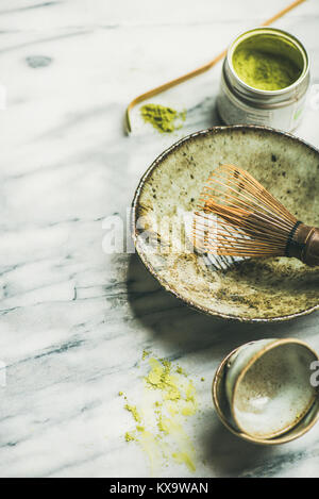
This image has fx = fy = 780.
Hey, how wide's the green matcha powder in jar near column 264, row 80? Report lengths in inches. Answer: Looks like 2.4 in.
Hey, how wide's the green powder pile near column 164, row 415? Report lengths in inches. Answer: Looks like 1.7 in.
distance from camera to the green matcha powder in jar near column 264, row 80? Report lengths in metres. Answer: Somewhere near 0.548 m.
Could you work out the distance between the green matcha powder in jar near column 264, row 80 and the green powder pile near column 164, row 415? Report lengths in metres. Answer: ~0.243 m
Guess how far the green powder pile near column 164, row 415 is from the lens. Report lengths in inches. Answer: About 20.7 in from the camera.
